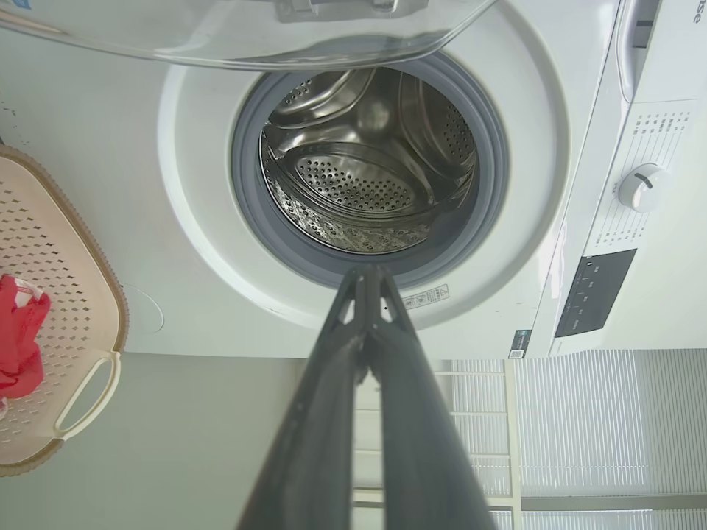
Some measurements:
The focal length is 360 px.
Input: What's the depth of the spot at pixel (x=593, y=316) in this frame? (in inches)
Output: 21.5 inches
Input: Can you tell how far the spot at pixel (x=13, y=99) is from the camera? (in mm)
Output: 415 millimeters
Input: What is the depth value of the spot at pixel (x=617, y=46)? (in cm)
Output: 33.2 centimeters
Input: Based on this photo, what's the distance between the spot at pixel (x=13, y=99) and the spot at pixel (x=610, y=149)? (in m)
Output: 0.696 meters
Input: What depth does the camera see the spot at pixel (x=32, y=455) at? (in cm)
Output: 37.8 centimeters
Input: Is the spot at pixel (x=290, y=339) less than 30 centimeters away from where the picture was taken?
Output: no
